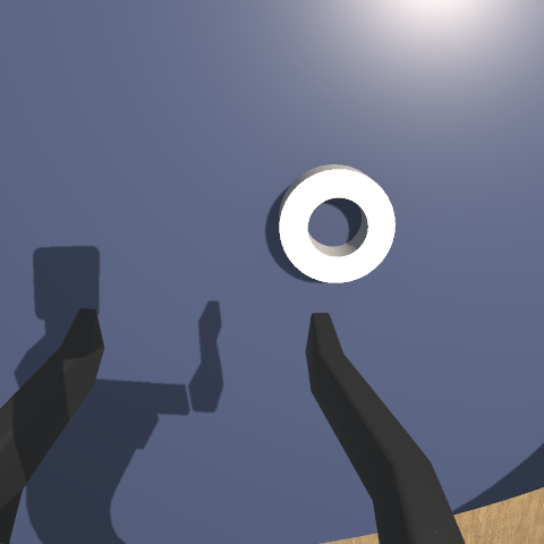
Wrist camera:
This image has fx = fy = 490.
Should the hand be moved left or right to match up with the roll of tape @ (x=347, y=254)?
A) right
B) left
A
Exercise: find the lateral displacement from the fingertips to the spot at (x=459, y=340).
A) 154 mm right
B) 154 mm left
A
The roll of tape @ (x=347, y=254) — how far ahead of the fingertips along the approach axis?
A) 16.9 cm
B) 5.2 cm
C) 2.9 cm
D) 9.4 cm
D
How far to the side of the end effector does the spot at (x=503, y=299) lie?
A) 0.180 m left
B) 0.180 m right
B
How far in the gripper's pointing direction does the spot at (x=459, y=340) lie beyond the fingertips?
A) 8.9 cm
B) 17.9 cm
A
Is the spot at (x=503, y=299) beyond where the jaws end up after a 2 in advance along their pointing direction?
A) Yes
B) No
A
